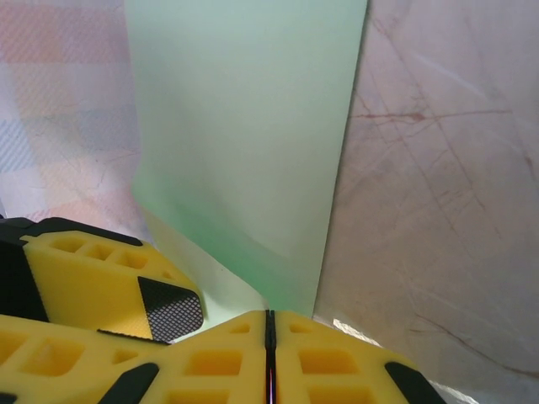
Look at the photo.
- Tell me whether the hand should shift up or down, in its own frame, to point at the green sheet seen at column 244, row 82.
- up
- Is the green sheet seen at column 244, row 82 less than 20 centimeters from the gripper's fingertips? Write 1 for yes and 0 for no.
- 1
